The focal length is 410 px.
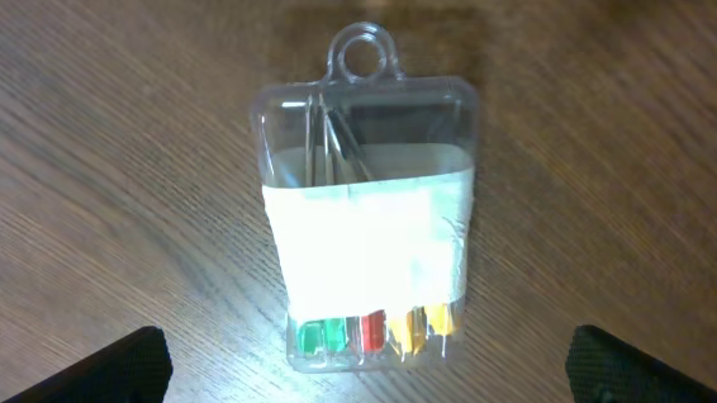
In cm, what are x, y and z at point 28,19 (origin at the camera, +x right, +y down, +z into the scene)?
(-11.9, -6.6, 14.8)

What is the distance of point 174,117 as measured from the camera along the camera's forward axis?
15.8cm

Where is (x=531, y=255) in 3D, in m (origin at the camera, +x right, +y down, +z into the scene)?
(0.074, 0.023, 0.174)

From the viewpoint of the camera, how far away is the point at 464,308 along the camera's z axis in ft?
0.60

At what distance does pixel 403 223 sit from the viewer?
0.453 feet

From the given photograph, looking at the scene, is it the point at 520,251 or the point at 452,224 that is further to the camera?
the point at 520,251

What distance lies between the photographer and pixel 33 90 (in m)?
0.16

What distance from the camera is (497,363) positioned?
194 mm

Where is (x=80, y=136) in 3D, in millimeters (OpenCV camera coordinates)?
(-110, -26, 162)

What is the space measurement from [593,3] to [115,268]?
21.7 centimetres

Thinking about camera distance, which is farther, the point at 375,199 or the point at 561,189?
the point at 561,189

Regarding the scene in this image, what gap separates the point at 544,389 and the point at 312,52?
18.7 cm

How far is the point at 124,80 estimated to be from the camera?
15.4 centimetres

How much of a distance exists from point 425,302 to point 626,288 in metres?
0.10

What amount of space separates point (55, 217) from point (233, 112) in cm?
9.2

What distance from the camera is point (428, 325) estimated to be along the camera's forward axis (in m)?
0.16

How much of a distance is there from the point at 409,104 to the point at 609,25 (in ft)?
0.25

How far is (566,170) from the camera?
0.529ft

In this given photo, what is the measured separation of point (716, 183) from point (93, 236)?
0.849 feet

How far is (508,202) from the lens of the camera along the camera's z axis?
16.6 cm

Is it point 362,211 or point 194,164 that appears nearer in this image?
point 362,211
